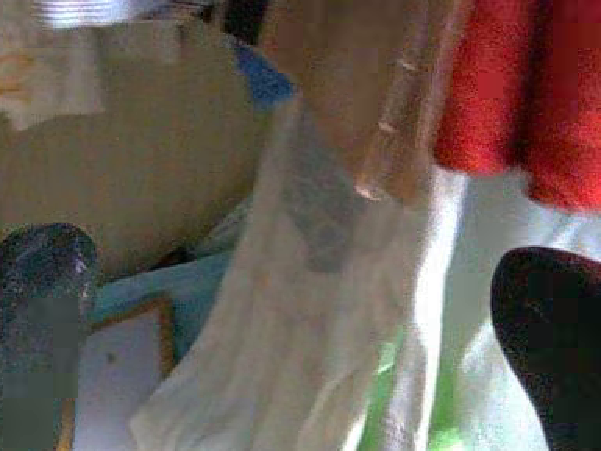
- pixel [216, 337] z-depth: 55.7 centimeters
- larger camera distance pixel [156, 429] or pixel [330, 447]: pixel [156, 429]
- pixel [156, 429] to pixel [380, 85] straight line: 46.3 centimeters
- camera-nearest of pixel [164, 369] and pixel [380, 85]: pixel [380, 85]
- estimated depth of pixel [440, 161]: 15.9 centimeters
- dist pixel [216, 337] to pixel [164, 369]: 7.6 centimeters
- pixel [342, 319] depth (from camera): 37.6 centimeters
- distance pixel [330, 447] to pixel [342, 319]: 8.5 centimeters
